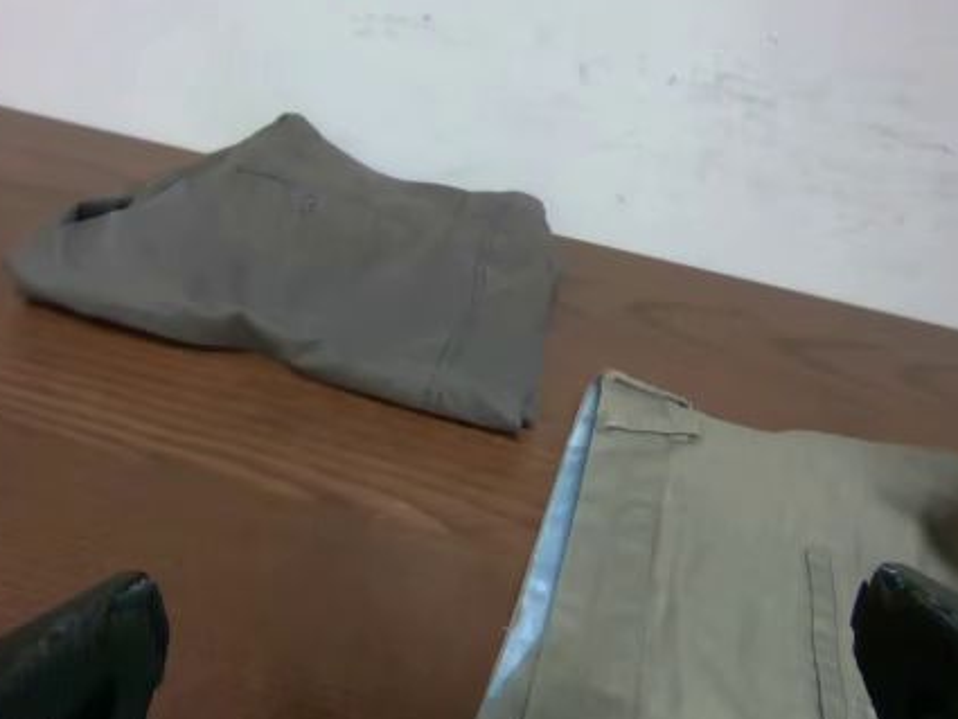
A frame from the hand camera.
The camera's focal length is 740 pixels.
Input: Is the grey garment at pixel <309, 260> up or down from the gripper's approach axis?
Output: Down
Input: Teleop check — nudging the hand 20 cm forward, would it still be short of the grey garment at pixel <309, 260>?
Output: Yes
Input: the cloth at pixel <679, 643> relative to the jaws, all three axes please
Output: Right by 6.8 cm; down by 16.4 cm; forward by 14.1 cm
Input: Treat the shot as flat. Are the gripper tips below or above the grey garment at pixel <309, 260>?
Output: Below
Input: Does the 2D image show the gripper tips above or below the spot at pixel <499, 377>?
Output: Below
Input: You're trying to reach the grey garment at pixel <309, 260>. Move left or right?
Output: Left
